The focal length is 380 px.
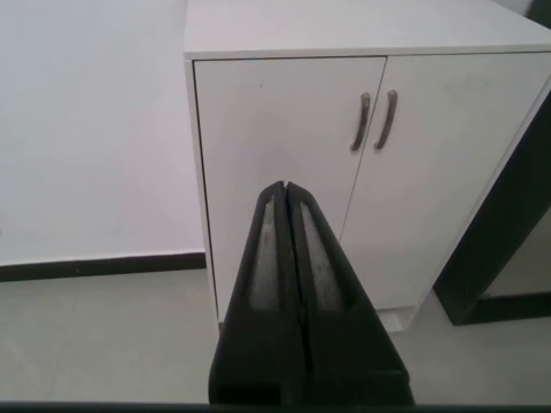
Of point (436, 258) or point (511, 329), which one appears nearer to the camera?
point (436, 258)

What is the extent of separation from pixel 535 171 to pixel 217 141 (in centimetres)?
67.8

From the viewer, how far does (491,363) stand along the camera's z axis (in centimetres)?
108.4

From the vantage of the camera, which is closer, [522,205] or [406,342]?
[522,205]

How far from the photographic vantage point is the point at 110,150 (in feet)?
2.863

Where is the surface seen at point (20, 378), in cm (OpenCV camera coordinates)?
(-66.8, 44.9, 93.9)

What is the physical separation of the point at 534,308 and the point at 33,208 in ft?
4.792

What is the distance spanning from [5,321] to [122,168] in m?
0.599

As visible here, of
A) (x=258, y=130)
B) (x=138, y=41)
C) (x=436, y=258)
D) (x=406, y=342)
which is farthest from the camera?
(x=406, y=342)

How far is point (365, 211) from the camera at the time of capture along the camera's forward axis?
0.719 m

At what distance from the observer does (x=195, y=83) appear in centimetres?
48.0

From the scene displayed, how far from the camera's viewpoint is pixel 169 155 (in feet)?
2.978

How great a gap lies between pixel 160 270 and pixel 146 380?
33.5 cm

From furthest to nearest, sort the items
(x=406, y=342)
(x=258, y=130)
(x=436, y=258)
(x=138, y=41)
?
(x=406, y=342) → (x=436, y=258) → (x=138, y=41) → (x=258, y=130)

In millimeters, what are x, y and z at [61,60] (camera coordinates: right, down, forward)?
(-423, -289, 723)

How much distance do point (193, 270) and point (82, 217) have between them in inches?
14.72

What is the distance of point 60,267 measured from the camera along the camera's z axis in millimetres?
1105

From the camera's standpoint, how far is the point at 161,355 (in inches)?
39.67

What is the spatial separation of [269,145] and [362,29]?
0.682ft

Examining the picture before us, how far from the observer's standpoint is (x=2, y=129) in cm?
79.7

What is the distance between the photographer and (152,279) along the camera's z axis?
1162mm

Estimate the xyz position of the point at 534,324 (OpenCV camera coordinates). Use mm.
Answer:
(787, 359, 1181)
